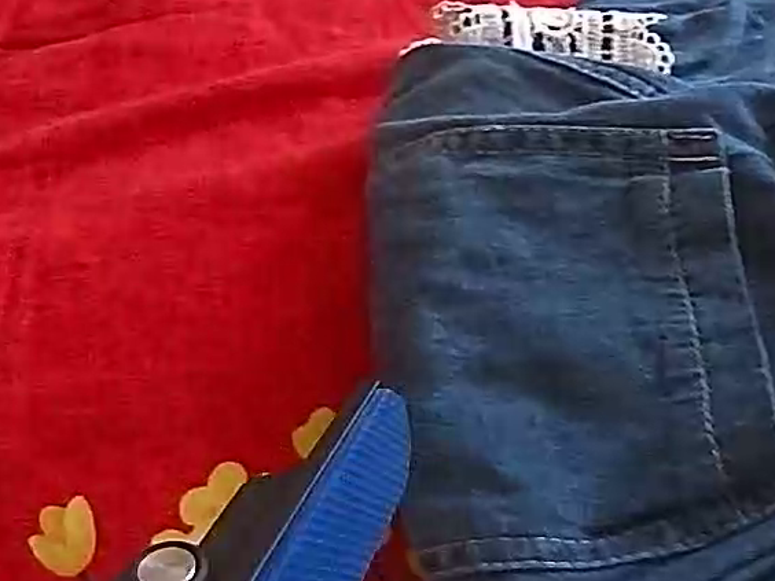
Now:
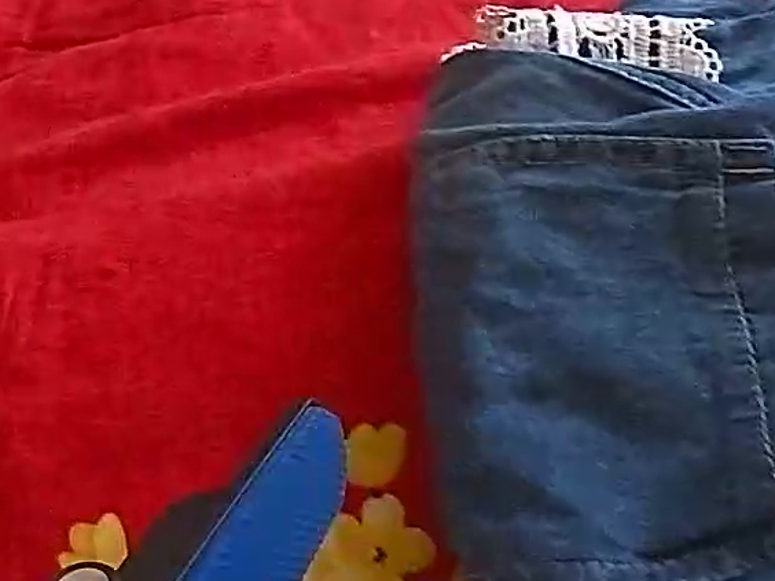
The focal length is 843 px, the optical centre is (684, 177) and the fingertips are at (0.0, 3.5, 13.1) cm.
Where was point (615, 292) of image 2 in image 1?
[565, 277]
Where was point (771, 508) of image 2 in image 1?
[714, 486]
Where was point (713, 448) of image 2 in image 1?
[657, 428]
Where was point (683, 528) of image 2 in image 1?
[629, 504]
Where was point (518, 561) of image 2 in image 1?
[469, 537]
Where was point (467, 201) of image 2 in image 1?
[422, 190]
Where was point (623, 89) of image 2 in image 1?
[574, 82]
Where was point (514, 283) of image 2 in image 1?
[466, 269]
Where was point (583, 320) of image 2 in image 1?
[533, 304]
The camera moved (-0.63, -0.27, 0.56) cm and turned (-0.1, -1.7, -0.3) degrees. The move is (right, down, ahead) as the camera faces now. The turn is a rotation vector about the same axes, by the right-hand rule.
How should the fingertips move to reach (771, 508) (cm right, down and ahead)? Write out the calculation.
Same point in image 1: (714, 486)
Lens distortion: too large to triangulate
Depth by eye: about 14.7 cm
Right of the camera: about 1.6 cm
Down from the camera: about 6.1 cm
From the fingertips = (right, down, depth) - fingertips = (1.6, 6.1, 14.7) - (0.0, 3.5, 13.1) = (1.6, 2.6, 1.6) cm
Would closing now pinch that exact spot? no
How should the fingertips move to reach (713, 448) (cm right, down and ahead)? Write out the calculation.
Same point in image 1: (657, 428)
Lens distortion: too large to triangulate
Depth by eye: about 15.7 cm
Right of the camera: about 0.6 cm
Down from the camera: about 5.2 cm
From the fingertips = (right, down, depth) - fingertips = (0.6, 5.2, 15.7) - (0.0, 3.5, 13.1) = (0.6, 1.7, 2.6) cm
Would closing now pinch that exact spot? no
